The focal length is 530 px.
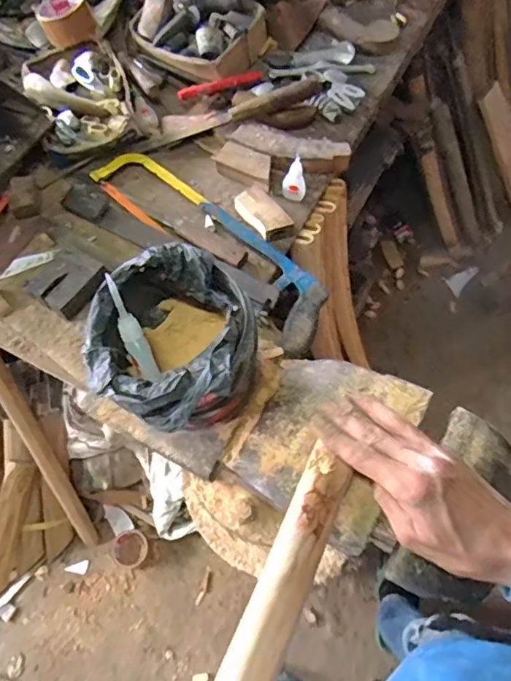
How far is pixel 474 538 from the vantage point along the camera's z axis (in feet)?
1.156

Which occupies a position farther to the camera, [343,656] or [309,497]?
[343,656]

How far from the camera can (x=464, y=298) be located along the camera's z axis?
1.552 m

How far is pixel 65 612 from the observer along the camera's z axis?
1255mm

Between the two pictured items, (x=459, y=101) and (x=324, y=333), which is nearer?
(x=324, y=333)

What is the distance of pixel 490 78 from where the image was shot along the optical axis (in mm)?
1426

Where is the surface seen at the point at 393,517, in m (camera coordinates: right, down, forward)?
(0.099, 0.128, 0.385)

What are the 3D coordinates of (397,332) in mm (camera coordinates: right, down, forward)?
(412, -24, 1550)

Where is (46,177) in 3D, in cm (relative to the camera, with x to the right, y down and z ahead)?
(-33.4, -26.1, 85.2)

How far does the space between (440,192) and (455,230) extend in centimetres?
13.1

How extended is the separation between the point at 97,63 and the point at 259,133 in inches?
12.66

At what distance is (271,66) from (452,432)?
0.759 metres

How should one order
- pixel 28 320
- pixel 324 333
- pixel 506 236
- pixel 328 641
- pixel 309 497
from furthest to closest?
pixel 506 236, pixel 328 641, pixel 324 333, pixel 28 320, pixel 309 497

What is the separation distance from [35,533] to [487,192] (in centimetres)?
154.7

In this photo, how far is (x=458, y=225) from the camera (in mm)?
1591

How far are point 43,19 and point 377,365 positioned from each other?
110.5cm

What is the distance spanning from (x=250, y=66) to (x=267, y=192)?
0.916ft

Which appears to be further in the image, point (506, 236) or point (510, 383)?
point (506, 236)

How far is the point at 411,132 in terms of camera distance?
4.605 feet

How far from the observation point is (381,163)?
1.379 meters

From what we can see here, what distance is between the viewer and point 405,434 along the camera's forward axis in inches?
15.62

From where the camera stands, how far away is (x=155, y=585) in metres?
1.273

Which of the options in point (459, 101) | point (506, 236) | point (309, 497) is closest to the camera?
point (309, 497)
